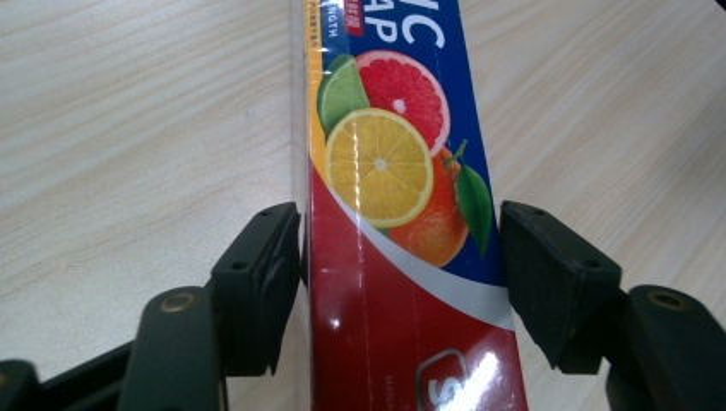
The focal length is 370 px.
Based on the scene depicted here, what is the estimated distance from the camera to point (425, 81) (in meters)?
0.101

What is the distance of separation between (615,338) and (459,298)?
0.029 meters

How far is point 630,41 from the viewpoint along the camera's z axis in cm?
21.2

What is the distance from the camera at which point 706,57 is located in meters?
0.223

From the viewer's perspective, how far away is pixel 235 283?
67 millimetres

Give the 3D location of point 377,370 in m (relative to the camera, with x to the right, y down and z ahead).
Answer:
(0.003, 0.034, 0.076)

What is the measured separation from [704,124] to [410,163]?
8.50 inches

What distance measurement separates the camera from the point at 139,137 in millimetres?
137

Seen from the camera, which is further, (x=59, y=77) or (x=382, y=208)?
(x=59, y=77)

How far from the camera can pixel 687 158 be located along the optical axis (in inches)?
7.72

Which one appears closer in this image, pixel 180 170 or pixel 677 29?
pixel 180 170

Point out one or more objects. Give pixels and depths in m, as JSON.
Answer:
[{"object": "box", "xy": [403, 213], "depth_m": 0.088}]

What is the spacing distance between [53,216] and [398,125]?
0.119m

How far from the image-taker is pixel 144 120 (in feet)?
0.458

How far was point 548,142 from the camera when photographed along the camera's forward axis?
0.178m

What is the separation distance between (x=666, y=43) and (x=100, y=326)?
0.314 meters

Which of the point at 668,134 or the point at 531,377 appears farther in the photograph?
the point at 668,134

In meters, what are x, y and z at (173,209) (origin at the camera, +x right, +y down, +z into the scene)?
(-0.068, 0.001, 0.133)
